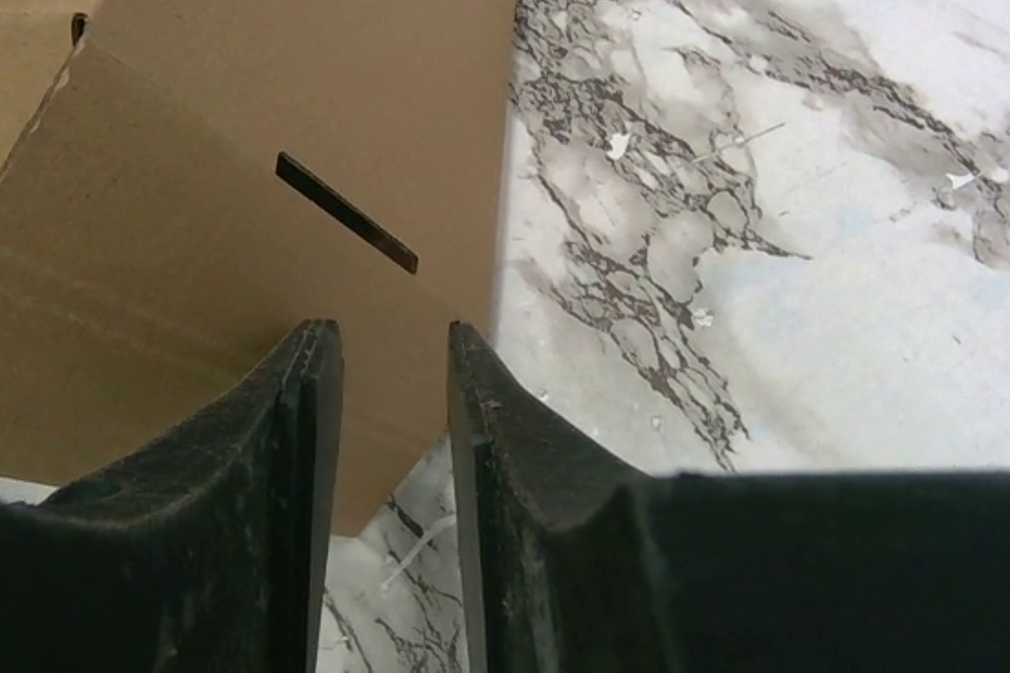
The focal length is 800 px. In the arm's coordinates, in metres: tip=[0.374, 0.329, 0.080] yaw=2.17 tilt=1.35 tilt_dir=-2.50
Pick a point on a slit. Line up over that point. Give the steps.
Slit: pixel (292, 173)
Spot straight below the gripper: (436, 401)
Error right in the image ≈ -0.012 m
Error up in the image ≈ 0.024 m
Image right, in the arm's axes = (cos(yaw), sin(yaw)) = (cos(2.17), sin(2.17)) = (-0.564, 0.826)
Image up, in the arm's axes = (-sin(yaw), cos(yaw)) = (-0.826, -0.564)
Move = error right × image right + error up × image up = -0.012 × (-0.564, 0.826) + 0.024 × (-0.826, -0.564) = (-0.013, -0.023) m
Goal = tip + move = (0.374, 0.329) + (-0.013, -0.023) = (0.361, 0.306) m
Distance to move = √((-0.013)² + (-0.023)²) = 0.026 m
Lined up to begin with (within 0.02 m)? 0.026 ≥ 0.02, so no
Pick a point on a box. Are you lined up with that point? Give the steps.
Box: pixel (211, 21)
Spot straight below the gripper: (436, 401)
Error right in the image ≈ -0.017 m
Error up in the image ≈ 0.037 m
Image right, in the arm's axes = (cos(yaw), sin(yaw)) = (cos(2.17), sin(2.17)) = (-0.564, 0.826)
Image up, in the arm's axes = (-sin(yaw), cos(yaw)) = (-0.826, -0.564)
Move = error right × image right + error up × image up = -0.017 × (-0.564, 0.826) + 0.037 × (-0.826, -0.564) = (-0.021, -0.035) m
Goal = tip + move = (0.374, 0.329) + (-0.021, -0.035) = (0.353, 0.294) m
Distance to move = √((-0.021)² + (-0.035)²) = 0.041 m
Lined up (within 0.02 m)? 0.041 ≥ 0.02, so no
